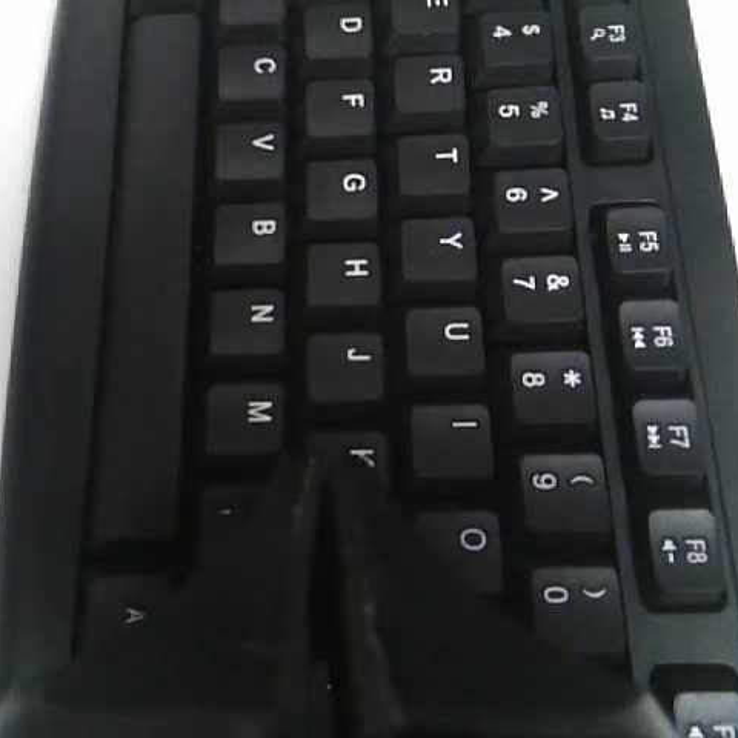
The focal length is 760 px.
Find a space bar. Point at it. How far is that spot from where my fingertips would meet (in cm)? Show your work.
Where the fingertips would meet: pixel (323, 551), depth ~ 12.0 cm
Space bar: pixel (146, 323), depth ~ 15.0 cm
Forward = object depth - fingertip depth = 15.0 - 12.0 = 3.0 cm
Right of the fingertips ~ -3.5 cm
Down from the fingertips ~ -3.7 cm
Total distance = sqrt(forward**2 + right**2 + down**2) = sqrt(3.0**2 + (-3.5)**2 + (-3.7)**2) = 5.9 cm
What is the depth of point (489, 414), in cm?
14.0
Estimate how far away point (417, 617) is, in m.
0.070
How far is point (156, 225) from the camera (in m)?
0.156
